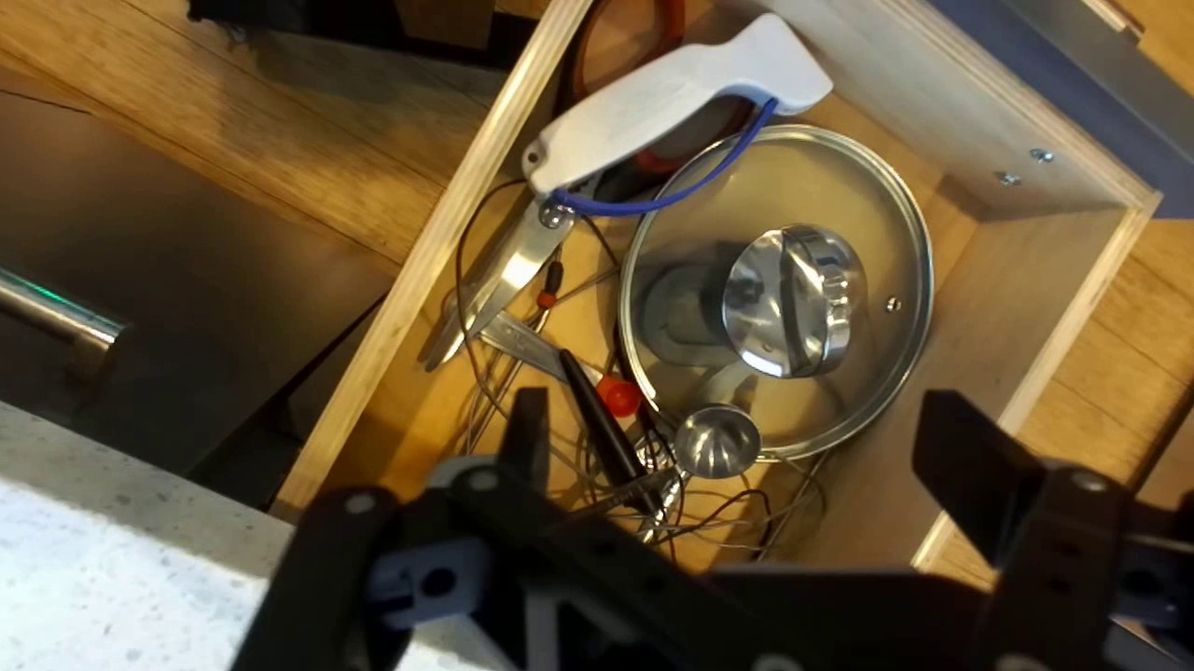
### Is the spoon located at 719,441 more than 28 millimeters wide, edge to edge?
yes

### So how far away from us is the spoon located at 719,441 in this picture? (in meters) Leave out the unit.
0.333

